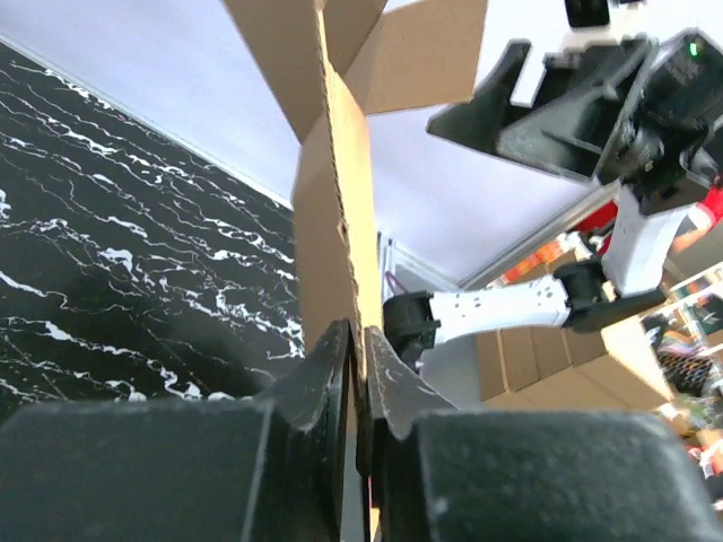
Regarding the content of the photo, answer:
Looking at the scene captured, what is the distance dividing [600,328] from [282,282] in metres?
0.477

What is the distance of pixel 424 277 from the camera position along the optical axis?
948 millimetres

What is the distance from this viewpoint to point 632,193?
0.472 metres

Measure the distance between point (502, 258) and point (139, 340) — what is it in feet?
2.350

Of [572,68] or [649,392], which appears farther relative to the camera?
[649,392]

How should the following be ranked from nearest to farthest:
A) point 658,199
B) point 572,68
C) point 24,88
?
1. point 572,68
2. point 658,199
3. point 24,88

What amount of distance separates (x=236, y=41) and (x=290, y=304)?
0.414m

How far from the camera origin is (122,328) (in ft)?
1.680

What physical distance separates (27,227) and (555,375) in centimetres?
77.8

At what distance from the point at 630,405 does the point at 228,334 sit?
0.672 meters

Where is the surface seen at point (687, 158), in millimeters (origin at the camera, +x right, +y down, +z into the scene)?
(294, -106, 395)

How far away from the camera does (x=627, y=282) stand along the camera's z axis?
571 mm

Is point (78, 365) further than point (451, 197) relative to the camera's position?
No

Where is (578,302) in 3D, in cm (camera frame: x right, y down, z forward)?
(29.9, 3.7, 60.8)

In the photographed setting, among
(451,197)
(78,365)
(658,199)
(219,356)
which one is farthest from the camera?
(451,197)

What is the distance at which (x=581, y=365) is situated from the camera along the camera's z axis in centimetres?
69.7

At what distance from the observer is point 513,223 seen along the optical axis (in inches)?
34.82

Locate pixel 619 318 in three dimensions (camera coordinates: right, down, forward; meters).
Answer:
(0.359, 0.061, 0.611)

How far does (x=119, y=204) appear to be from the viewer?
1.963 feet

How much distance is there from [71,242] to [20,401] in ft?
0.653

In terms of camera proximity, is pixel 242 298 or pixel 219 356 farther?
pixel 242 298

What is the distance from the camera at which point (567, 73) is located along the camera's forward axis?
0.351 meters

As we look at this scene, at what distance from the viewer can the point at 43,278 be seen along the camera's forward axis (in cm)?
48.9
